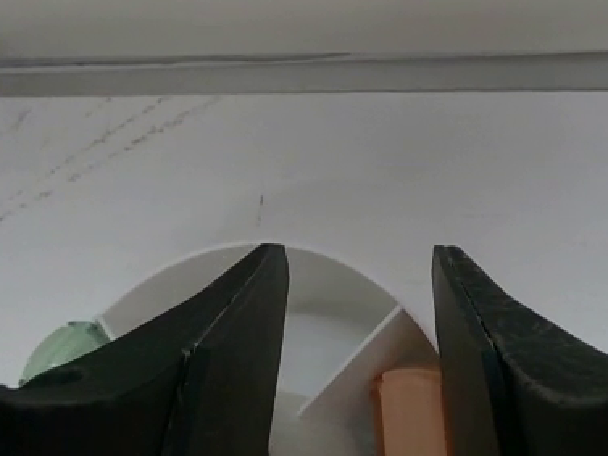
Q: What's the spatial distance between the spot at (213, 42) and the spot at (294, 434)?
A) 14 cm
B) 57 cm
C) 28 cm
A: C)
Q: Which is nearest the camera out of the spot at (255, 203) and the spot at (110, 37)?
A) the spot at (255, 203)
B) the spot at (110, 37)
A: A)
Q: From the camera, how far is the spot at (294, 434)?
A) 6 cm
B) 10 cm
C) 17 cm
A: C)
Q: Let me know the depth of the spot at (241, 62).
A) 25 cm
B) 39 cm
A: B)
